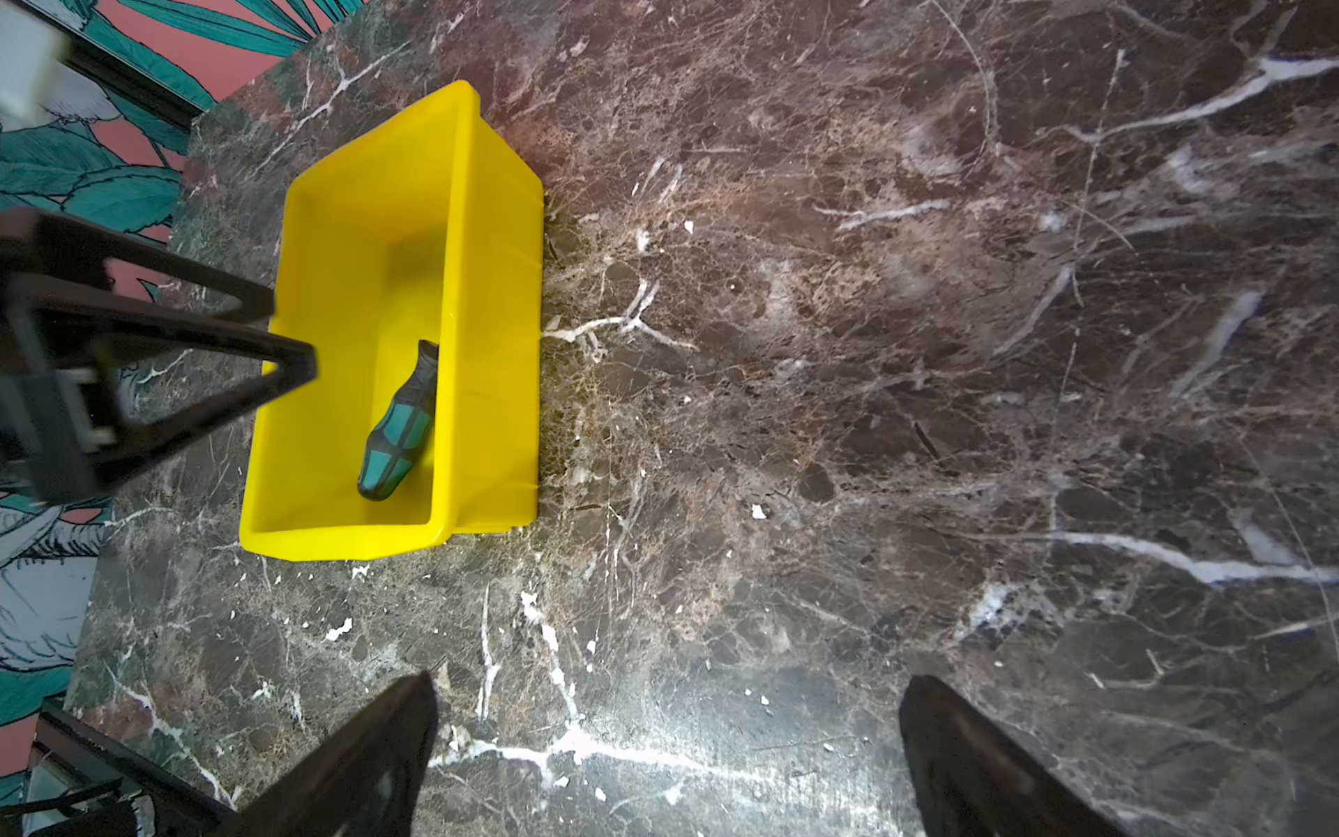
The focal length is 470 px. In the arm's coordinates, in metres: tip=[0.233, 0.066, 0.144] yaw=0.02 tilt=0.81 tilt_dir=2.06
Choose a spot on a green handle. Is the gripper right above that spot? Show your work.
Green handle: pixel (402, 427)
Where the gripper would land: (792, 614)
Offset right in the picture ≈ -0.228 m
Offset up in the picture ≈ 0.094 m
Picture right, in the arm's axes = (cos(yaw), sin(yaw)) = (cos(0.02), sin(0.02)) = (1.000, 0.020)
Picture up, in the arm's axes = (-sin(yaw), cos(yaw)) = (-0.020, 1.000)
Move = offset right × picture right + offset up × picture up = -0.228 × (1.000, 0.020) + 0.094 × (-0.020, 1.000) = (-0.230, 0.089) m
Goal = tip + move = (0.233, 0.066) + (-0.230, 0.089) = (0.003, 0.155) m
Distance to move = √((-0.230)² + 0.089²) = 0.247 m
Lined up (within 0.02 m)? 0.247 ≥ 0.02, so no
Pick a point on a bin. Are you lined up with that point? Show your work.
Bin: pixel (492, 362)
Where the gripper would land: (792, 614)
Offset right in the picture ≈ -0.143 m
Offset up in the picture ≈ 0.117 m
Picture right, in the arm's axes = (cos(yaw), sin(yaw)) = (cos(0.02), sin(0.02)) = (1.000, 0.020)
Picture up, in the arm's axes = (-sin(yaw), cos(yaw)) = (-0.020, 1.000)
Move = offset right × picture right + offset up × picture up = -0.143 × (1.000, 0.020) + 0.117 × (-0.020, 1.000) = (-0.145, 0.114) m
Goal = tip + move = (0.233, 0.066) + (-0.145, 0.114) = (0.088, 0.180) m
Distance to move = √((-0.145)² + 0.114²) = 0.184 m
Lined up (within 0.02 m)? 0.184 ≥ 0.02, so no
